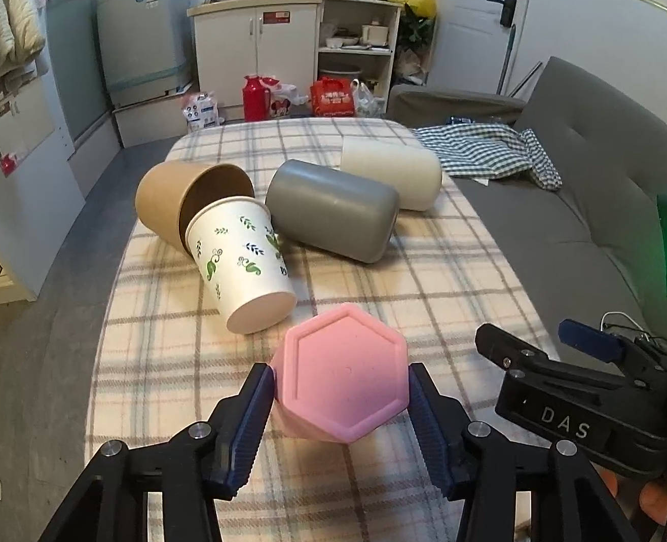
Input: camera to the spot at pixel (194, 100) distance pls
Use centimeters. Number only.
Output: 146.9
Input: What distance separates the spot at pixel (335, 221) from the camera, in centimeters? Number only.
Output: 24.2
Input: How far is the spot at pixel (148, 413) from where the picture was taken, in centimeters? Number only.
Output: 17.4
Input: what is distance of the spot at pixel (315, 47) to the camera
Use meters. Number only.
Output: 1.468
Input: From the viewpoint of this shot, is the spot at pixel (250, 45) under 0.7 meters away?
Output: no
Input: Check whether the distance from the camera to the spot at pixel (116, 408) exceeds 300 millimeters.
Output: no
